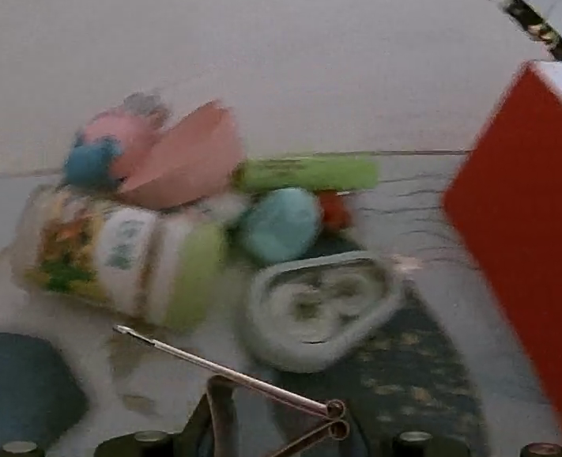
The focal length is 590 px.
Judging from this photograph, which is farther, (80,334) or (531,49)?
(531,49)

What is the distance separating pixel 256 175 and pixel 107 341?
0.344ft

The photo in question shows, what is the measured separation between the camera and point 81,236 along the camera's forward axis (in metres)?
0.23

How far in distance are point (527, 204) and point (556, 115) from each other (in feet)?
0.17

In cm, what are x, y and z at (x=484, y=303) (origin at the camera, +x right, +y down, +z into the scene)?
(11.2, 4.0, 31.3)

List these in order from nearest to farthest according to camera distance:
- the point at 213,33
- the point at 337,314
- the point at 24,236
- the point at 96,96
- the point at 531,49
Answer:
the point at 24,236, the point at 337,314, the point at 96,96, the point at 213,33, the point at 531,49

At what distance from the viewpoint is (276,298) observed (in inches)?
10.42

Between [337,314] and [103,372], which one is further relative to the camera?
[337,314]

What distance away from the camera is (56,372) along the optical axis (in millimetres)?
224

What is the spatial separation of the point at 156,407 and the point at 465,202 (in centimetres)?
20.9

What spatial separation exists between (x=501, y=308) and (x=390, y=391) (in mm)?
91

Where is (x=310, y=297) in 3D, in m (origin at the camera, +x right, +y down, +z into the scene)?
(0.013, 0.031, 0.270)

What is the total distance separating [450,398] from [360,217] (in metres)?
0.11

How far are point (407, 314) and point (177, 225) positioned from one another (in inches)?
5.03

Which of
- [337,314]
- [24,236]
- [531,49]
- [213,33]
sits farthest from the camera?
[531,49]

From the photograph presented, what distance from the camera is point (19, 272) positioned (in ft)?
0.75

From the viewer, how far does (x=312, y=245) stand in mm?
300

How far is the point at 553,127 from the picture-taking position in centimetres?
26.9

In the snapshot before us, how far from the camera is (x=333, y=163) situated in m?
0.30

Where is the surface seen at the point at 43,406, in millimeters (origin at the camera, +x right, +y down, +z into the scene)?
(-94, 69, 215)

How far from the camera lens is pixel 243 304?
27.0 cm

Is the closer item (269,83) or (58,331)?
(58,331)

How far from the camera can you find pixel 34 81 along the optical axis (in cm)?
31.4
